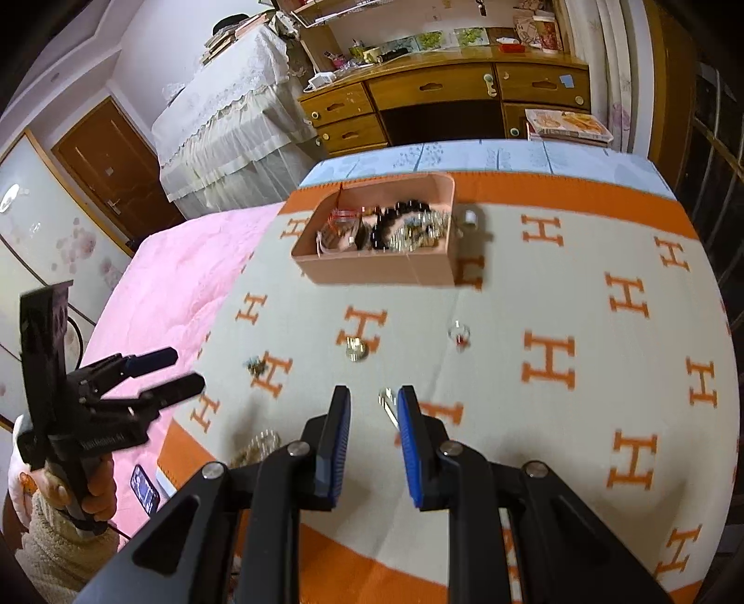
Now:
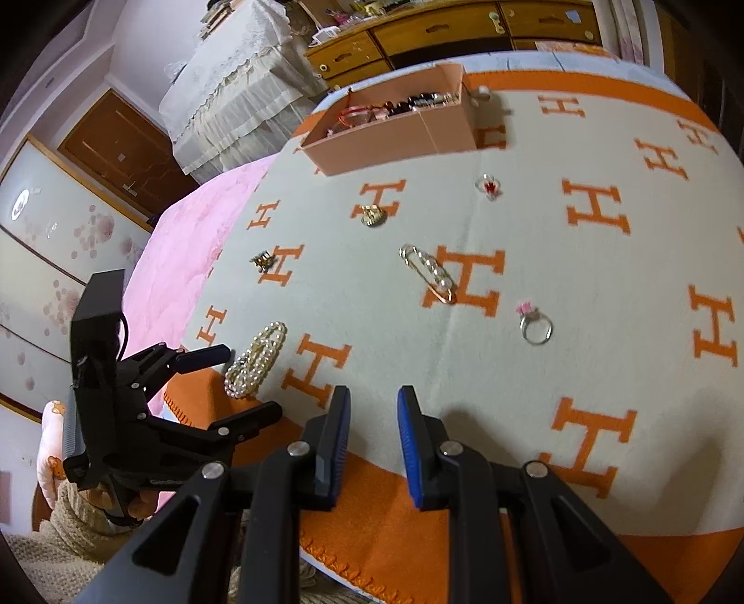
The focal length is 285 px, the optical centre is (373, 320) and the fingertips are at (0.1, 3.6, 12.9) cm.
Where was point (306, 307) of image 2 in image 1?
[296, 422]
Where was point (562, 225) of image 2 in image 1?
[516, 382]
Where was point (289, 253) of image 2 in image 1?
[279, 364]
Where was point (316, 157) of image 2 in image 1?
[305, 268]
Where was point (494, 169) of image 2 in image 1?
[467, 314]
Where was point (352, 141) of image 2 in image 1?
[340, 263]
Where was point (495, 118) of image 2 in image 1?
[477, 247]
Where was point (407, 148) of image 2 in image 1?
[391, 276]
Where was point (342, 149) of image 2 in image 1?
[330, 267]
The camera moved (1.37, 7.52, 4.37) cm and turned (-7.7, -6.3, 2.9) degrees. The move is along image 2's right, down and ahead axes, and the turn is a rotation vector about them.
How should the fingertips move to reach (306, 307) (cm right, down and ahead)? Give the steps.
In image 1: (296, 422)
Lens distortion: too large to triangulate
Depth by eye ≈ 21.6 cm
Right of the camera = (x - centre x) × depth / focal length = (306 - 373) × 21.6 / 285 = -5.1 cm
Down from the camera = (y - centre y) × depth / focal length = (307 - 320) × 21.6 / 285 = -1.0 cm
Offset = (right, down, depth) - fingertips = (-5.1, -1.0, 21.6) - (0.1, 3.6, 12.9) = (-5.2, -4.6, 8.7) cm
Between the fingers? no
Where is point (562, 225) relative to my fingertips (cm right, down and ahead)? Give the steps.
In image 1: (516, 382)
Lens distortion: too large to triangulate
Depth by eye ≈ 14.2 cm
Right of the camera ≈ 11.9 cm
Down from the camera ≈ -6.0 cm
Offset = (right, down, depth) - fingertips = (11.9, -6.0, 14.2) - (0.1, 3.6, 12.9) = (11.8, -9.6, 1.3) cm
Between the fingers? no
